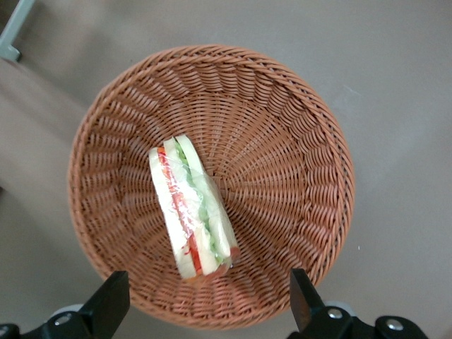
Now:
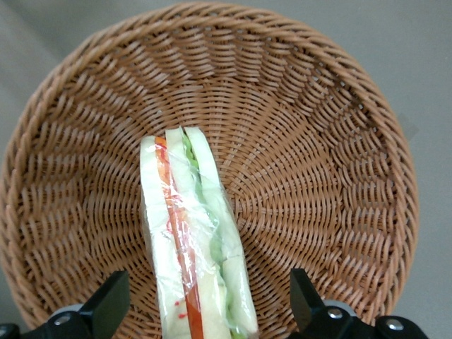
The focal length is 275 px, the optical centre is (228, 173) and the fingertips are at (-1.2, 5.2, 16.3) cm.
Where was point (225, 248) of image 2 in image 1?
[208, 212]
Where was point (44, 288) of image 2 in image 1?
[99, 241]
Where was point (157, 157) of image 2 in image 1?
[160, 162]
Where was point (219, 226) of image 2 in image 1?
[203, 199]
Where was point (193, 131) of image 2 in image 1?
[182, 138]
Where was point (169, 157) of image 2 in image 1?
[167, 160]
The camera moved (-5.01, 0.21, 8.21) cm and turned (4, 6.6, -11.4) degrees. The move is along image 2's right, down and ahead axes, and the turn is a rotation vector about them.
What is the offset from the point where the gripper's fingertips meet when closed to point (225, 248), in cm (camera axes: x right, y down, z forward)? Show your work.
Match in image 1: (208, 212)
Lens distortion: small
Without the rotation = (208, 212) rotated by (-4, -6.6, 11.4) degrees = (166, 224)
Disparity in x = 166 − 225 = -59 px
Pixels from centre = 166 − 228 = -62 px
Depth = (focal length × move right − pixels from centre × move ahead) / disparity = (275 × (-5.01) − (-62) × 8.21) / (-59) = (-1377.75 − (-509.02)) / (-59) = -868.73 / (-59) = 14.7 cm
Right of the camera = (x − centre x) × depth / focal length = (225 − 228) × 14.7 / 275 = -0.2 cm
Down from the camera = (y − centre y) × depth / focal length = (248 − 173) × 14.7 / 275 = 4.0 cm
Offset = (right, down, depth) − fingertips = (-0.2, 4.0, 14.7) − (-1.2, 5.2, 16.3) = (1.0, -1.2, -1.6) cm
Between the fingers? maybe
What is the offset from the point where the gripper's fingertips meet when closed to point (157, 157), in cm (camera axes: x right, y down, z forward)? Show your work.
Match in image 1: (160, 162)
Lens distortion: small
Without the rotation = (160, 162) rotated by (-4, -6.6, 11.4) degrees = (127, 164)
Disparity in x = 127 − 157 = -30 px
Pixels from centre = 127 − 228 = -101 px
Depth = (focal length × move right − pixels from centre × move ahead) / disparity = (275 × (-5.01) − (-101) × 8.21) / (-30) = (-1377.75 − (-829.21)) / (-30) = -548.54 / (-30) = 18.3 cm
Right of the camera = (x − centre x) × depth / focal length = (157 − 228) × 18.3 / 275 = -4.7 cm
Down from the camera = (y − centre y) × depth / focal length = (157 − 173) × 18.3 / 275 = -1.1 cm
Offset = (right, down, depth) − fingertips = (-4.7, -1.1, 18.3) − (-1.2, 5.2, 16.3) = (-3.5, -6.3, 2.0) cm
Between the fingers? no
